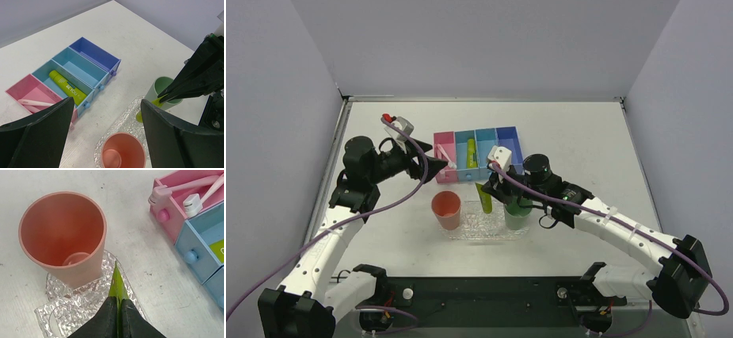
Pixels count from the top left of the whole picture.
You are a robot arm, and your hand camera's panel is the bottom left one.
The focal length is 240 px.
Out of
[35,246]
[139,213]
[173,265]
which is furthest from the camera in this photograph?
[139,213]

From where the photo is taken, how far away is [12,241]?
0.388m

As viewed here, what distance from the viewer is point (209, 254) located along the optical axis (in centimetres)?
28.8

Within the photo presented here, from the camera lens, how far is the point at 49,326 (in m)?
0.332

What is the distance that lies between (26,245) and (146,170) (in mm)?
277

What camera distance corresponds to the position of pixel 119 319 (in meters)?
0.127

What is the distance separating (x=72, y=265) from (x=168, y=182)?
8.04 inches

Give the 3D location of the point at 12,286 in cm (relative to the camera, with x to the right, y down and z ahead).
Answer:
(-14.8, 4.8, 35.9)

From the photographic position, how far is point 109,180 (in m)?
0.428

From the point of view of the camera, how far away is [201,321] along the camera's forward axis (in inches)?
12.84

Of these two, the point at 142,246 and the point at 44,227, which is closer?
the point at 44,227

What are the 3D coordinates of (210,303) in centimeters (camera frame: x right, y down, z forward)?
(14.4, 7.2, 33.6)

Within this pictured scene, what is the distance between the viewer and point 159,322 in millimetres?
329

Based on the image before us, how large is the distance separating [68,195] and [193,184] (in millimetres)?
194

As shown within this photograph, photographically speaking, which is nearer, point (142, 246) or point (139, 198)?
point (142, 246)

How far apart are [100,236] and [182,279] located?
152mm

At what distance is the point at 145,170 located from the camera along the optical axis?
0.434m
